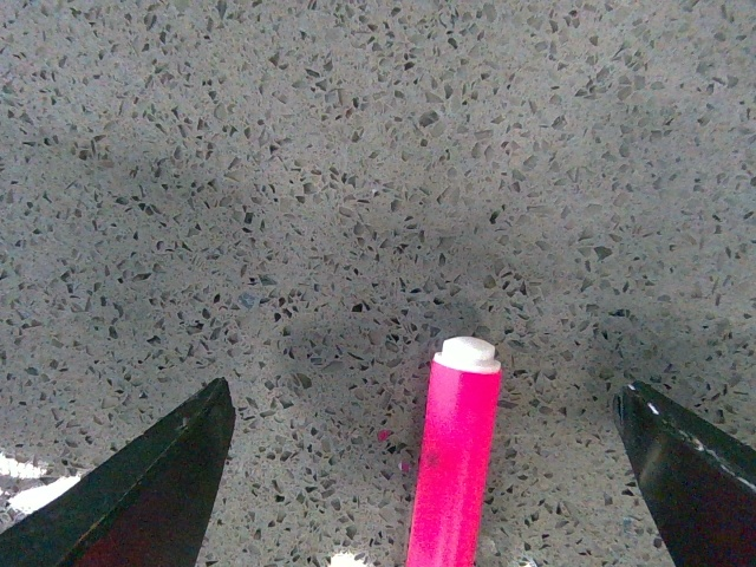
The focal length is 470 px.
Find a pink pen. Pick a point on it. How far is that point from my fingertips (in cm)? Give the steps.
Where the fingertips would meet: pixel (415, 394), depth ≈ 10.0 cm
Pink pen: pixel (466, 371), depth ≈ 10.1 cm
Forward = object depth - fingertip depth = 10.1 - 10.0 = 0.1 cm
Right of the fingertips ≈ 1.1 cm
Down from the fingertips ≈ -0.5 cm
Distance = √(forward² + right² + down²) = √(0.1² + 1.1² + (-0.5)²) = 1.2 cm
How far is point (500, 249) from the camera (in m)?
0.111
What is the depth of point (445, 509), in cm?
10.4
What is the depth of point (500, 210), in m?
0.111
